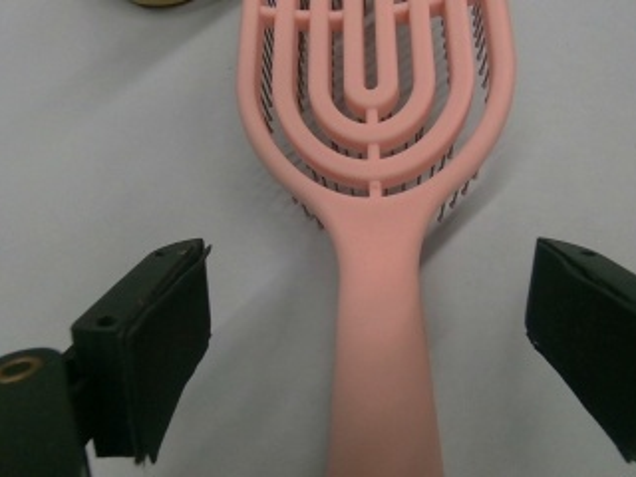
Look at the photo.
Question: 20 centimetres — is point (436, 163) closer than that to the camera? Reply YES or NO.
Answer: YES

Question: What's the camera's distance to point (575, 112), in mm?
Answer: 147 millimetres, roughly.

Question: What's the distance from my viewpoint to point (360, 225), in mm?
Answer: Point (360, 225) sits about 109 millimetres away.

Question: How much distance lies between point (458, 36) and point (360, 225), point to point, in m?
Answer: About 0.054 metres, straight-line.

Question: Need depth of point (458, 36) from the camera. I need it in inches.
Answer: Depth: 4.3 inches.

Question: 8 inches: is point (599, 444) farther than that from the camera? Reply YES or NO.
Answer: NO

